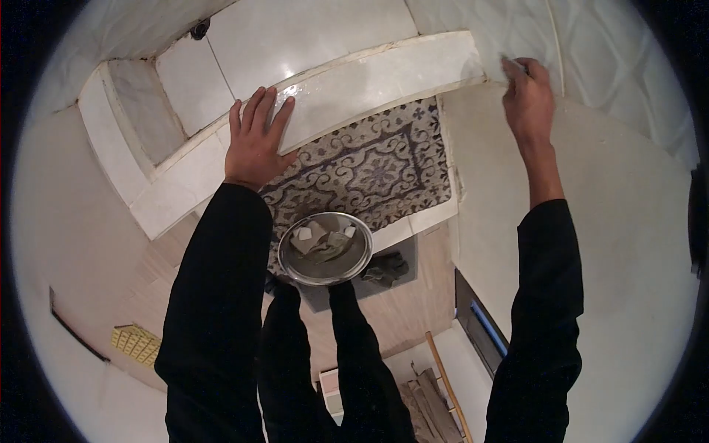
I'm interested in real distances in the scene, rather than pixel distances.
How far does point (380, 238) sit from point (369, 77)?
55.3 cm

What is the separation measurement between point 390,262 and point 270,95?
0.786 m

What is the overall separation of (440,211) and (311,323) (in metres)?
0.928

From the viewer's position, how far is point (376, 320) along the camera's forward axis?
127.3cm

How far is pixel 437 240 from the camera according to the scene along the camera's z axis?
103.7 centimetres

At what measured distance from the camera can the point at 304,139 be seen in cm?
33.5

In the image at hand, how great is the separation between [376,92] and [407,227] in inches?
21.04

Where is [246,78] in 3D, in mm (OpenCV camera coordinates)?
(-262, -334, 408)

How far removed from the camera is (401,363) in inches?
61.89

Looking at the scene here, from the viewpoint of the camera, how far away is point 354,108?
328 mm

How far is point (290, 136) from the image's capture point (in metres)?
0.326

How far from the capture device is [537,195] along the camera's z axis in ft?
0.748

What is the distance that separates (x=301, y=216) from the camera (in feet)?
2.127

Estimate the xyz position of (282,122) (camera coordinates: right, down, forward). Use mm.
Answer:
(-107, -140, 290)

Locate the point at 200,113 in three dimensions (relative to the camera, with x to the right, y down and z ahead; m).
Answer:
(-0.386, -0.263, 0.410)

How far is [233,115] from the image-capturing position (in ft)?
0.923
